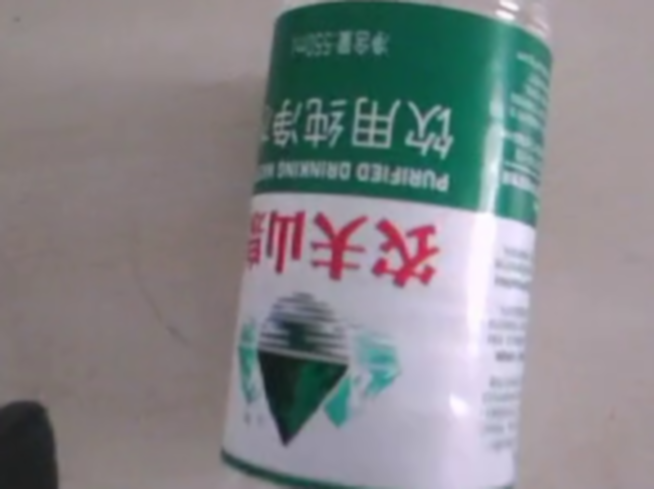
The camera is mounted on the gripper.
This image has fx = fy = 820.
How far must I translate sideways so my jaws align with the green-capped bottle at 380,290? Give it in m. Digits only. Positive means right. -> -0.003
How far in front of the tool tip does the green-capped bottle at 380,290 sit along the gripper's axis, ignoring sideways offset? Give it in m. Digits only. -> 0.035
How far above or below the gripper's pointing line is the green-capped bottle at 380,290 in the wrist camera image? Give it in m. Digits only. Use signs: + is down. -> -0.011
